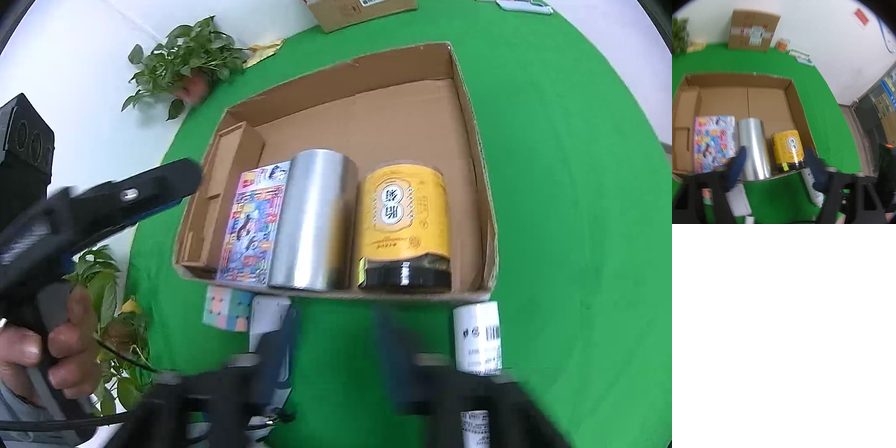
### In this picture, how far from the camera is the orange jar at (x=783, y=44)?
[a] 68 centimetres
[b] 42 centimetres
a

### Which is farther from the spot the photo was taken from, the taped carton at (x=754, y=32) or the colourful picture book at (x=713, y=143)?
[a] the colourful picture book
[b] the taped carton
b

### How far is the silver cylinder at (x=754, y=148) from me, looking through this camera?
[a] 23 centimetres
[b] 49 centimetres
a

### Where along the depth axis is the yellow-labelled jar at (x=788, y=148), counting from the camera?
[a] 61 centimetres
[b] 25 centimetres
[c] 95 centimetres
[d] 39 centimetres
b

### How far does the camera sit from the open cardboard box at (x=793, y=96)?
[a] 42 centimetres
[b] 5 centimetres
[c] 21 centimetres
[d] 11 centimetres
a

